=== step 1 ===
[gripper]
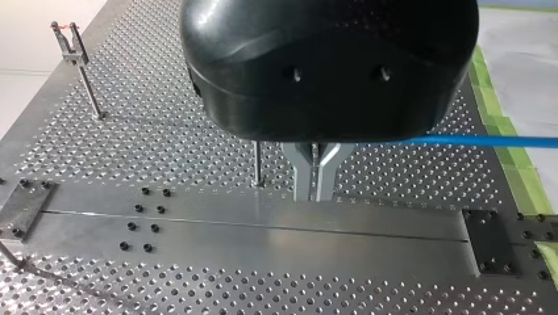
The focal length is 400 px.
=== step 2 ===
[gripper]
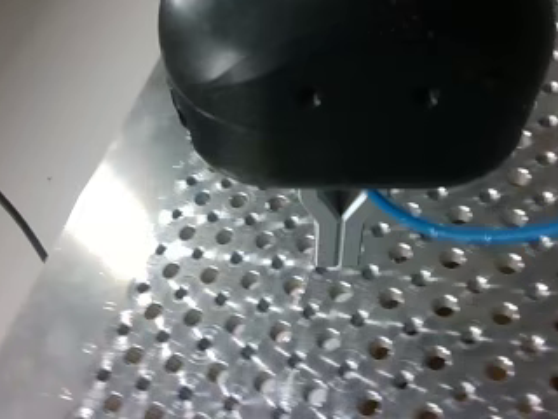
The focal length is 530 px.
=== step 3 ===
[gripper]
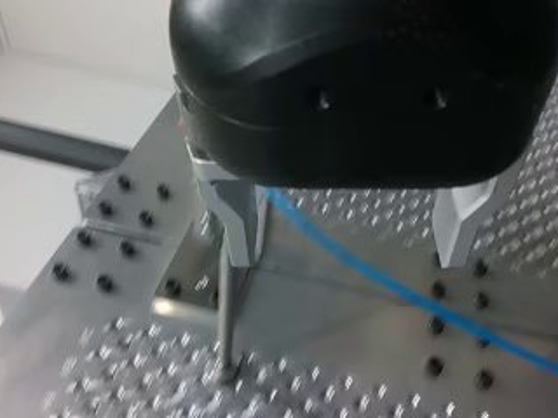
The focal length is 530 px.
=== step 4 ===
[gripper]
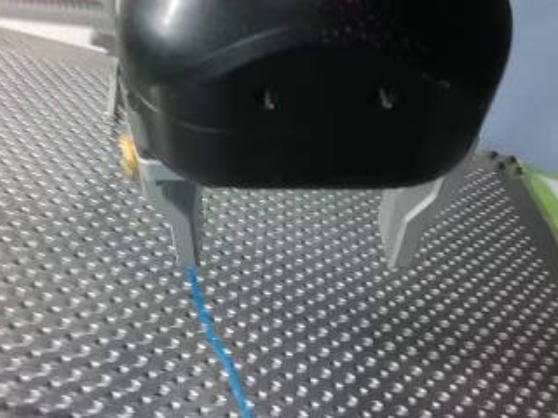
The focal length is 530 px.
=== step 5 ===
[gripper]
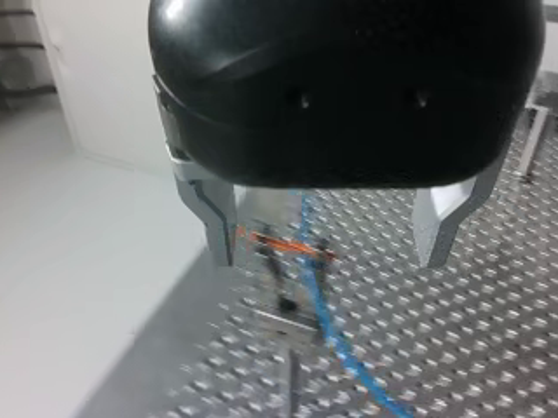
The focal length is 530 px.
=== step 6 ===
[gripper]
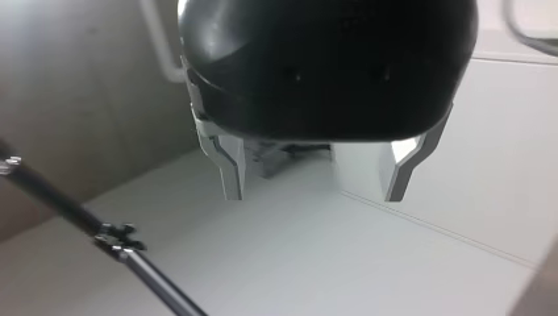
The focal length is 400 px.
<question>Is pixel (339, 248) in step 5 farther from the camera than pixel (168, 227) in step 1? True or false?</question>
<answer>false</answer>
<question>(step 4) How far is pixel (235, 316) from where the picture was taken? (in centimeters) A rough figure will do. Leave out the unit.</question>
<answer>43</answer>
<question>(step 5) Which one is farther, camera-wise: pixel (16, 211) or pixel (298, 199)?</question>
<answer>pixel (16, 211)</answer>
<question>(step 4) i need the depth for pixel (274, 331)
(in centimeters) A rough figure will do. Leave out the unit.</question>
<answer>43</answer>
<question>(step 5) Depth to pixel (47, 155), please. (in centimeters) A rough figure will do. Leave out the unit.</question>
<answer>174</answer>
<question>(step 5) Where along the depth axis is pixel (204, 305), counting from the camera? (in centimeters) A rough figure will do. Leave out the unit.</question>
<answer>41</answer>
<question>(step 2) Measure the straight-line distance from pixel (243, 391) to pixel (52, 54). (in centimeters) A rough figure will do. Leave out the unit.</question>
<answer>176</answer>
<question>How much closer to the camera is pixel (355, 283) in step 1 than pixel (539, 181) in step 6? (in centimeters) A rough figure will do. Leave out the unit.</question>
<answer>67</answer>
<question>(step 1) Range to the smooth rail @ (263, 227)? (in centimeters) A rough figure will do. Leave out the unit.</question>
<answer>54</answer>
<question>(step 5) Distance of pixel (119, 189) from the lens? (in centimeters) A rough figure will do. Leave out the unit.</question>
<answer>161</answer>
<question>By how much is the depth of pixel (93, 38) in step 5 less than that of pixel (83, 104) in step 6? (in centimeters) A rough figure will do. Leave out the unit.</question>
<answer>46</answer>
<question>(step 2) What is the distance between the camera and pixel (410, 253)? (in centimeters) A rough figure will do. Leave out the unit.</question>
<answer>21</answer>
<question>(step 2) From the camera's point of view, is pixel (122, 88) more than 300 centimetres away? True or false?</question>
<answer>false</answer>
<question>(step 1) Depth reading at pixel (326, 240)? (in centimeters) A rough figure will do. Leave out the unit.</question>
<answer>53</answer>
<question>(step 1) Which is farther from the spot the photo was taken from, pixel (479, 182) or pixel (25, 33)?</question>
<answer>pixel (25, 33)</answer>
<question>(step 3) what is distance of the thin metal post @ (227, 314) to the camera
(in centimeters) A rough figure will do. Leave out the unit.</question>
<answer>27</answer>
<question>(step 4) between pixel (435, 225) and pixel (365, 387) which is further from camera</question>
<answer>pixel (435, 225)</answer>
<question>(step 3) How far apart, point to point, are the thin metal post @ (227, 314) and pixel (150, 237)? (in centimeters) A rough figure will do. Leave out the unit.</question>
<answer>13</answer>
